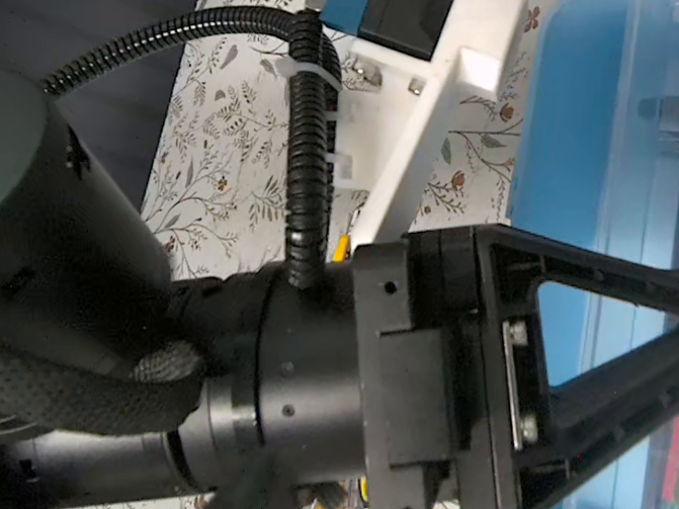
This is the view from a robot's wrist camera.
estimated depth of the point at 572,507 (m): 0.227
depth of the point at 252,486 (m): 0.096
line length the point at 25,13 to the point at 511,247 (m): 0.742
